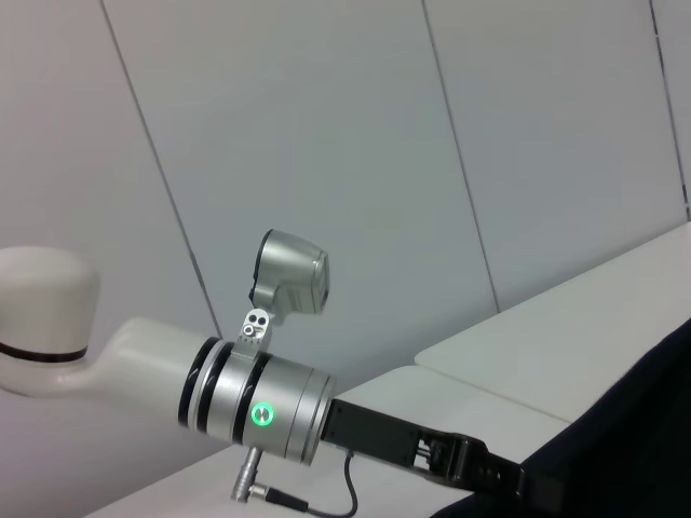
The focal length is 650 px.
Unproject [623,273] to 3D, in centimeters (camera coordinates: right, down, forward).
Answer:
(38.4, 1.8, 93.2)

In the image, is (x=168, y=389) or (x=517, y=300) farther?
(x=517, y=300)

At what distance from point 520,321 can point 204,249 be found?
16.59 inches

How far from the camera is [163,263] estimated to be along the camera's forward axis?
781 mm

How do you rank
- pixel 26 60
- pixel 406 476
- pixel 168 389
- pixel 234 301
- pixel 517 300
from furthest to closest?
1. pixel 517 300
2. pixel 234 301
3. pixel 26 60
4. pixel 406 476
5. pixel 168 389

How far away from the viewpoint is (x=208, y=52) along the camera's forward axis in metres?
0.762

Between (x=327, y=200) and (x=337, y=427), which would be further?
(x=327, y=200)

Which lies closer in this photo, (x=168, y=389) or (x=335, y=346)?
(x=168, y=389)

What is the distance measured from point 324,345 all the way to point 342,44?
0.386 meters

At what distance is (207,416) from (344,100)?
1.743ft

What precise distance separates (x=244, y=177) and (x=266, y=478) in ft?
1.153

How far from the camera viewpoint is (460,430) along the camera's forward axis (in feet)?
2.115

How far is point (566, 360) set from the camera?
72.1 cm

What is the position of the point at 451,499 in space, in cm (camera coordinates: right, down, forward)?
(8.2, 19.4, 53.7)

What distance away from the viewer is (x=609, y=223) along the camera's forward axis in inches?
39.90

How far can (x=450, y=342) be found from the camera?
87.5 cm

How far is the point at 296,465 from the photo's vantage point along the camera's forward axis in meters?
0.672

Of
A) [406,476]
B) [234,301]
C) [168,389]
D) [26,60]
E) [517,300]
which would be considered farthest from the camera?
[517,300]

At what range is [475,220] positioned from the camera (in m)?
0.923

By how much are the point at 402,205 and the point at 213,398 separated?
1.746ft

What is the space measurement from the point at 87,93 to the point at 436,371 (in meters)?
0.512

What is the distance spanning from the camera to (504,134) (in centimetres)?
92.0

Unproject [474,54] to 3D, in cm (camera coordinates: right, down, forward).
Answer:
(16.5, -27.8, 88.4)
